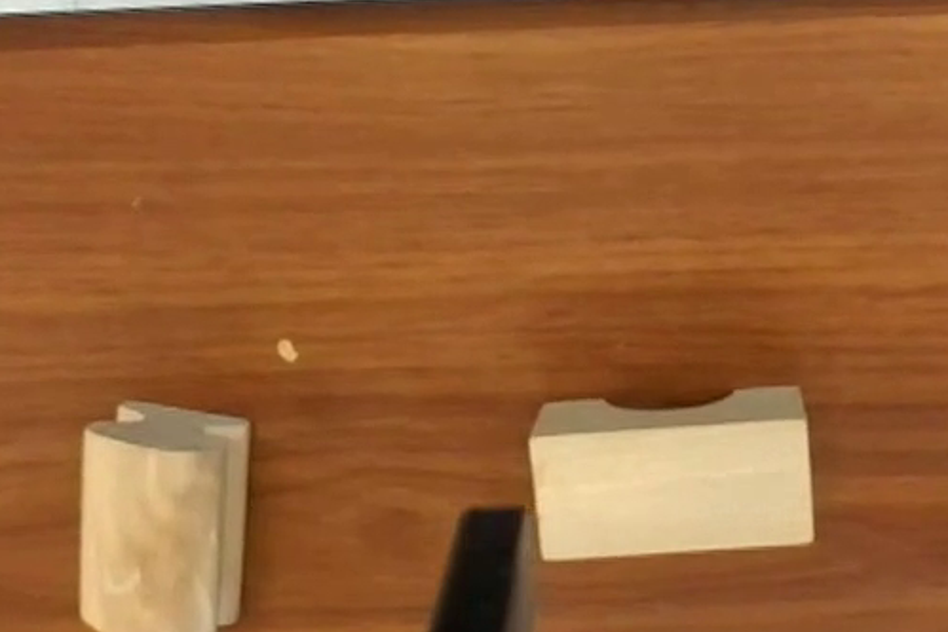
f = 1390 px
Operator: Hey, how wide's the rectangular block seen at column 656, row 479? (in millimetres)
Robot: Approx. 32 millimetres.
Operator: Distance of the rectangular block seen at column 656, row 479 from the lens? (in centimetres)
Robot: Approx. 30 centimetres.
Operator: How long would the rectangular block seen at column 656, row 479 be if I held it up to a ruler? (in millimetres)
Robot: Approx. 60 millimetres.
